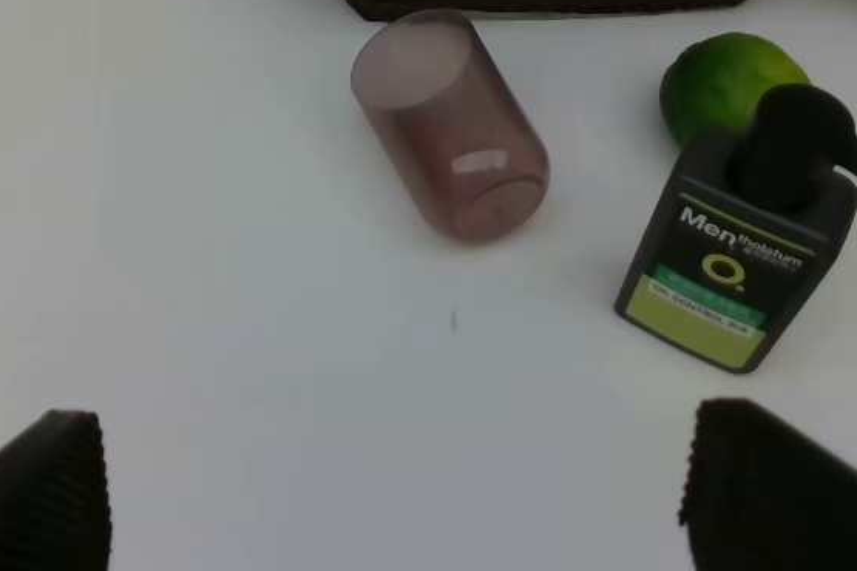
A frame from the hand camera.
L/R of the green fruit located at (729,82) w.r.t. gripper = right
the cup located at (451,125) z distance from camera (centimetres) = 40.9
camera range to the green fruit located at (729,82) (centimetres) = 44.0
